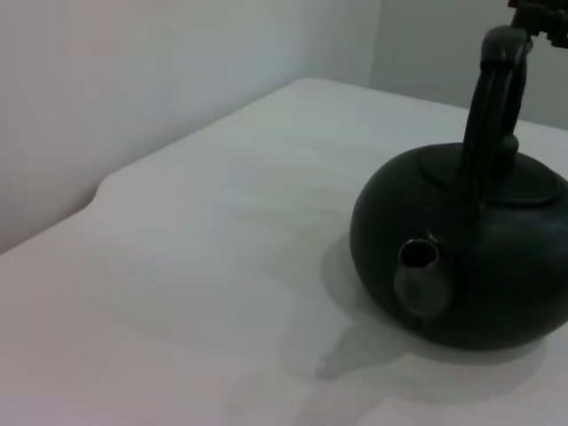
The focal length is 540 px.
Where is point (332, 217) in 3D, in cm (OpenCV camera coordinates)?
(4.1, 0.2, 40.7)

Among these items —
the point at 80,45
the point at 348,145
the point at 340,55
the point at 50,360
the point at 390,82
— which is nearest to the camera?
the point at 50,360

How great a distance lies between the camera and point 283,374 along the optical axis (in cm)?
27.3

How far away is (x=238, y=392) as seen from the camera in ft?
0.86

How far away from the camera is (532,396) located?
271 millimetres

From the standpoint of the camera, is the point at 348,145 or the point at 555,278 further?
the point at 348,145

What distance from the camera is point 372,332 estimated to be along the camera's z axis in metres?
0.30

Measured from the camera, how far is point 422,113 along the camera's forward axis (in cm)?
61.7

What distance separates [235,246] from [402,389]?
0.15 meters

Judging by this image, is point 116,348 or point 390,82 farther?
point 390,82

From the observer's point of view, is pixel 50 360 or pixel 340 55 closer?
pixel 50 360

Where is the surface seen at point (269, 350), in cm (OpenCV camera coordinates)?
(-0.5, 7.1, 28.6)

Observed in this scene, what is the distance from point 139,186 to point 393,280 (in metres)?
0.23

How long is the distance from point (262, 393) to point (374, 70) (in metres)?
0.77

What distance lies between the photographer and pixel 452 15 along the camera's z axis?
83.3 cm

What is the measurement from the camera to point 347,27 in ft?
2.53

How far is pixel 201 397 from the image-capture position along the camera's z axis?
0.26 metres

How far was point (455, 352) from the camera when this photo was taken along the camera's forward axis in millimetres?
293

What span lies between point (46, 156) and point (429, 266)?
0.29 m

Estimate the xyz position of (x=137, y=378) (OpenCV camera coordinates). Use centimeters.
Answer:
(-6.9, 8.0, 26.5)

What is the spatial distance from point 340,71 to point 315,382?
616 mm

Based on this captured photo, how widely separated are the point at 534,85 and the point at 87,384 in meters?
0.80

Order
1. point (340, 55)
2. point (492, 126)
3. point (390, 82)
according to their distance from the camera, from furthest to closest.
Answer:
point (390, 82) > point (340, 55) > point (492, 126)
